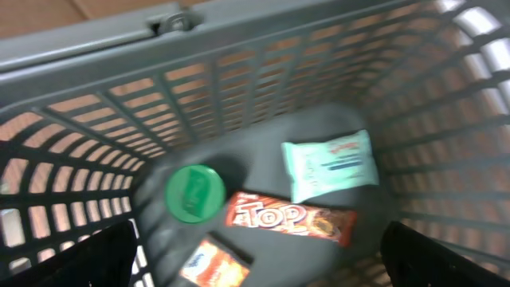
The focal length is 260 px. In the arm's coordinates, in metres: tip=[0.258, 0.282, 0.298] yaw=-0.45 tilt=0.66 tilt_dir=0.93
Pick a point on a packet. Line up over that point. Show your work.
Packet: at (330, 166)
Spot straight below the gripper: (227, 203)
Error right in the image ≈ 0.143 m
Error up in the image ≈ 0.054 m
Image right, in the arm's axes = (cos(yaw), sin(yaw)) = (cos(-0.45), sin(-0.45)) = (0.900, -0.435)
Image up, in the arm's axes = (-sin(yaw), cos(yaw)) = (0.435, 0.900)
Move = error right × image right + error up × image up = 0.143 × (0.900, -0.435) + 0.054 × (0.435, 0.900) = (0.152, -0.014) m
New position = tip + move = (0.258, 0.282) + (0.152, -0.014) = (0.410, 0.268) m
Length of the move = √(0.152² + (-0.014)²) = 0.153 m
Lined up already (within 0.02 m)? 0.153 ≥ 0.02, so no
